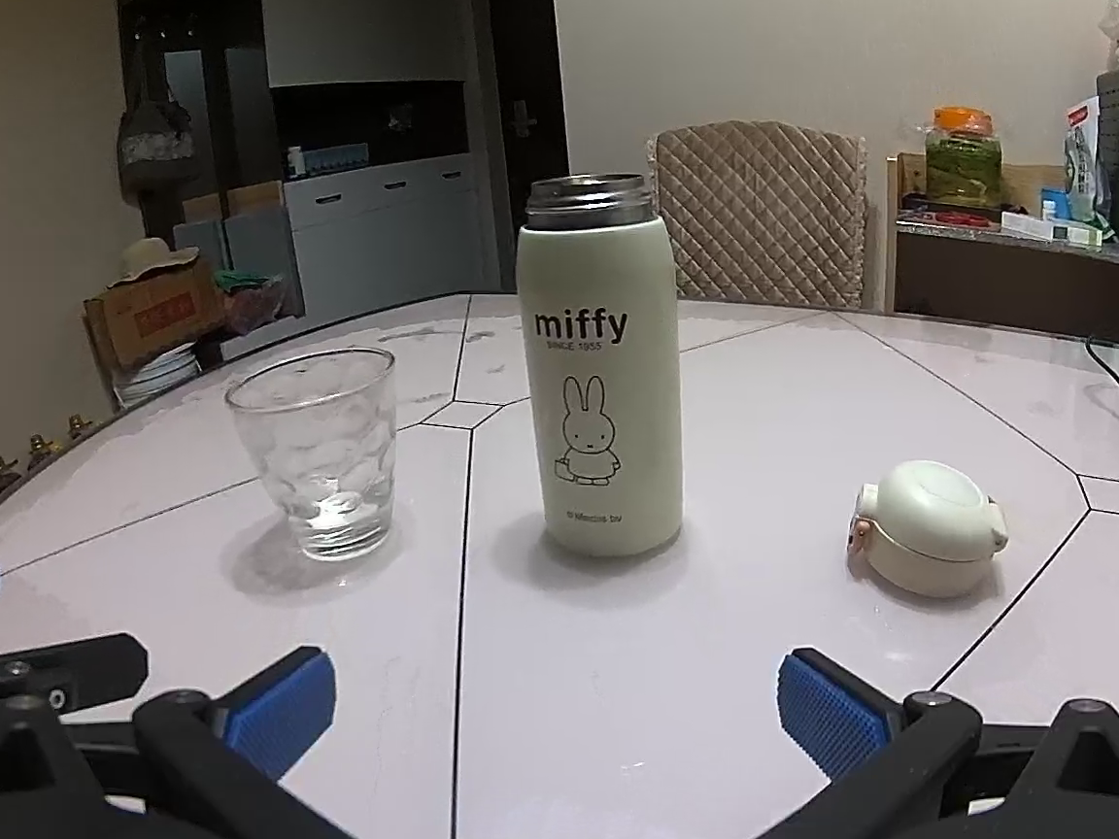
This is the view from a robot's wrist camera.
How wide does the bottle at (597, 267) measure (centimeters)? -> Approximately 6.3cm.
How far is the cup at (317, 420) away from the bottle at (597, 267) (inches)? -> Straight line: 5.4in.
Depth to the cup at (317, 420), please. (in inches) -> Its depth is about 11.9in.
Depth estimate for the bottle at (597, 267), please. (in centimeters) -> Roughly 26.6cm.
